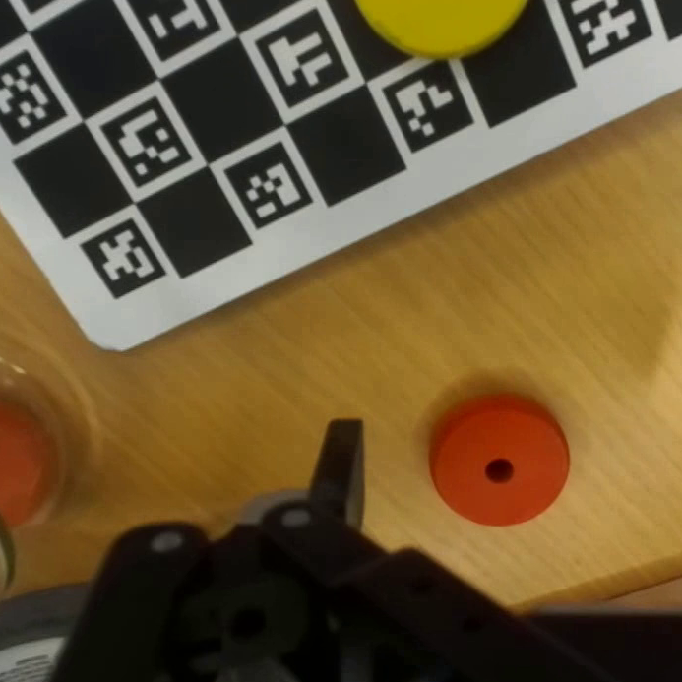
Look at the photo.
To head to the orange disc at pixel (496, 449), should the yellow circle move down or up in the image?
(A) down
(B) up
A

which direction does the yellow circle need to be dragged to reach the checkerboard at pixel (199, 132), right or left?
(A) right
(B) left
B

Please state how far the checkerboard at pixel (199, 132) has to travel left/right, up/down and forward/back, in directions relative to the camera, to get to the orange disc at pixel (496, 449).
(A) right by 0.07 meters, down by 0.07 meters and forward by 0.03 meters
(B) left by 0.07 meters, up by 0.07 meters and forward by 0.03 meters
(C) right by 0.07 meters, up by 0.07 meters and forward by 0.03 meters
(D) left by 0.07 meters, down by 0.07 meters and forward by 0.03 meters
A

